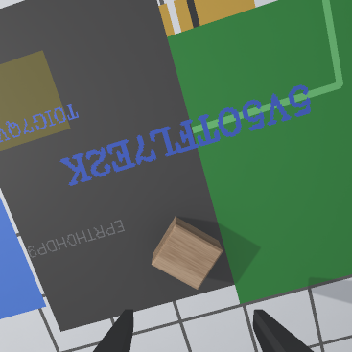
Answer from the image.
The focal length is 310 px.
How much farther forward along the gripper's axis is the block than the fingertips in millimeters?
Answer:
approx. 48 millimetres
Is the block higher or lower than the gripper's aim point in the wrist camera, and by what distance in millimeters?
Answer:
8 millimetres up
